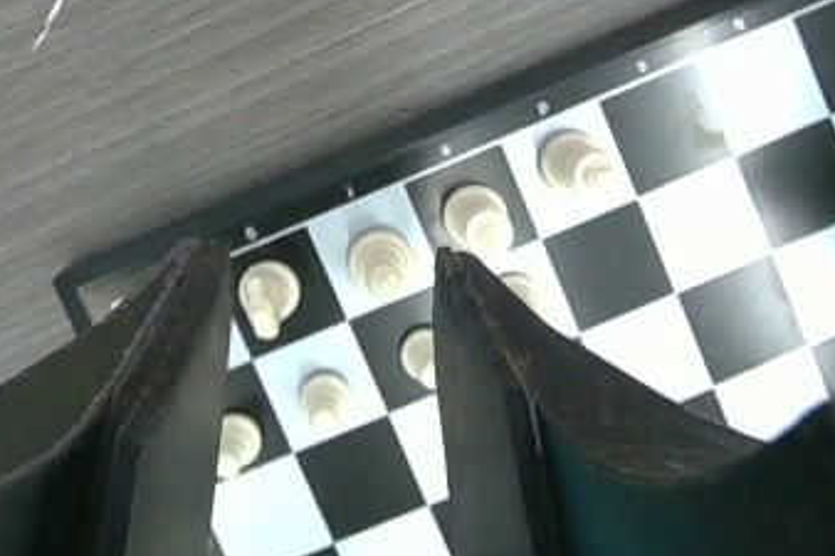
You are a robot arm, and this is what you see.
Q: Distance from the jaw tips to the small cream pawn at 478,221 along the approach axis (inches)? Leave out the unit.
A: 3.2
Q: How far in front of the tool tip does the board at 801,235 sit along the gripper's axis, ignoring sideways offset (inches)? Leave out the unit.
A: 3.3
Q: Give the horizontal offset in the image from the fingertips to the board at 801,235. Use inches.
A: 5.5 right
